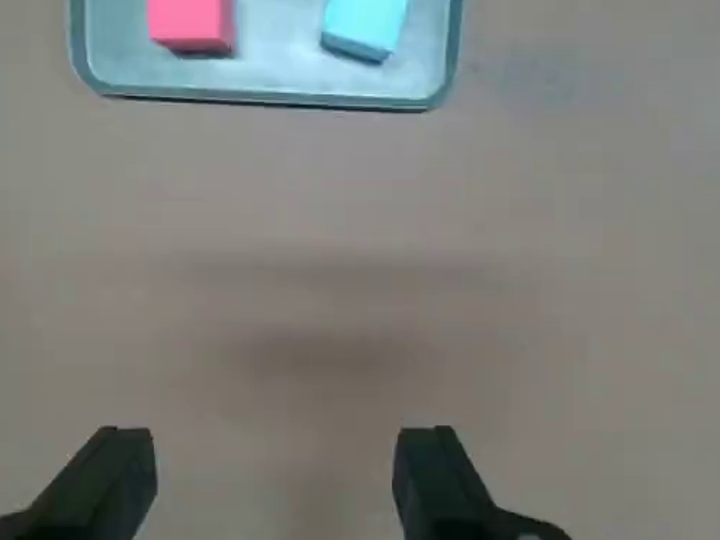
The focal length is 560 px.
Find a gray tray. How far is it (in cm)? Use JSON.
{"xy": [279, 67], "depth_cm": 51.3}
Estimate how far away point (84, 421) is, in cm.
58.3
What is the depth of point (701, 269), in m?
0.544
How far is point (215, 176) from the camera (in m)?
0.532
